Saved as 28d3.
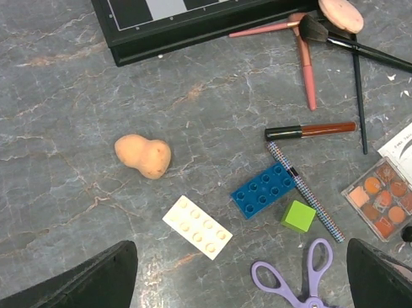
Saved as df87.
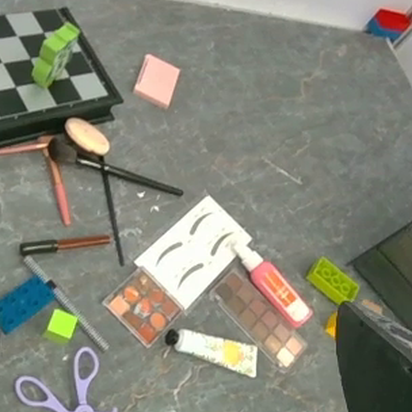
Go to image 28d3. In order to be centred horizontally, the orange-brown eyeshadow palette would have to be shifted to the left.
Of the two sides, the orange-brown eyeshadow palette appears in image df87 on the left.
